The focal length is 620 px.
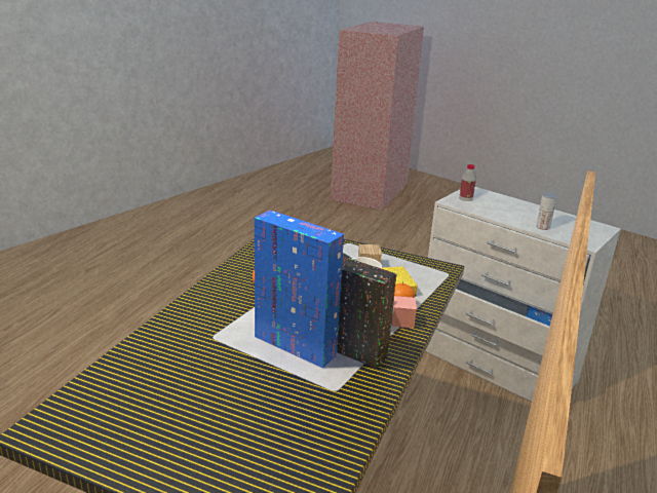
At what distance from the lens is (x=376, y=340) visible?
1327 mm

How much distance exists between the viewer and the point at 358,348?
136.1cm

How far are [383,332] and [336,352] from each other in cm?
12.4

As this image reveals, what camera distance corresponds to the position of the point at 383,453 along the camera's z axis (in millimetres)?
2272

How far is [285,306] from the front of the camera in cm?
134.5

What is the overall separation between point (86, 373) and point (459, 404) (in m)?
1.658

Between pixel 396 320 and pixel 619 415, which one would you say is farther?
pixel 619 415

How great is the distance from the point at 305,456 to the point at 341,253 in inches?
15.66

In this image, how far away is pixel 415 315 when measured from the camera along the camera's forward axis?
1491 millimetres

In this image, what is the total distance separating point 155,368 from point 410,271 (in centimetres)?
76.6

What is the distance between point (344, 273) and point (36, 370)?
6.095 feet

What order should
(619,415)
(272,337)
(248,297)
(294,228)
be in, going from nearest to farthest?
(294,228), (272,337), (248,297), (619,415)

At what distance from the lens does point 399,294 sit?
5.069 ft

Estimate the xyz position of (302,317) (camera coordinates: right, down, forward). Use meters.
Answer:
(-0.056, 0.152, 1.329)

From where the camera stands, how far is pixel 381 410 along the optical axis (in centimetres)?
123.7

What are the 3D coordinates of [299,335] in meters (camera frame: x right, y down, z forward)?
(-0.063, 0.192, 1.352)

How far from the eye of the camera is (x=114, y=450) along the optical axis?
110.9cm

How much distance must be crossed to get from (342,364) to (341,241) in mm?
288

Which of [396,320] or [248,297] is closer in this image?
[396,320]

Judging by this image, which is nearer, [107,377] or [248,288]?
[107,377]

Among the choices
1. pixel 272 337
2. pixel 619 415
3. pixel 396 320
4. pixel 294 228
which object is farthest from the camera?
pixel 619 415

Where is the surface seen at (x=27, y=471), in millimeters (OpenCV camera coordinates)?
(-1021, 764, 2118)

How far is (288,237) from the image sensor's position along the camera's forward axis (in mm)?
1271
